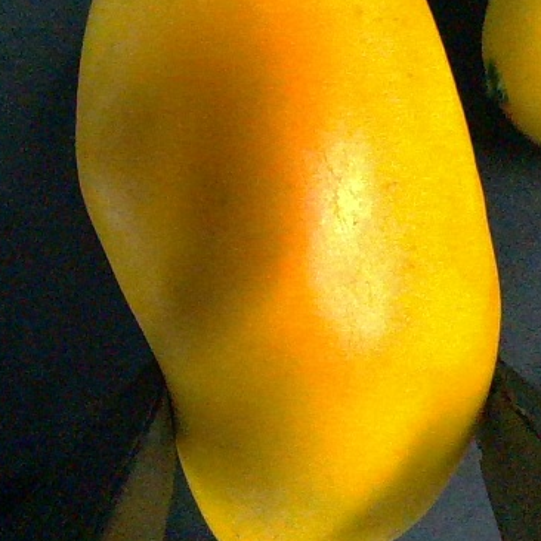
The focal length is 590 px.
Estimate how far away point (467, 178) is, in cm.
7.9
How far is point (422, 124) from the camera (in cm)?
7.4
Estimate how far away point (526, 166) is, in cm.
15.1
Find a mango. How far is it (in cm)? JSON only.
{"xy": [280, 175], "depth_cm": 6.9}
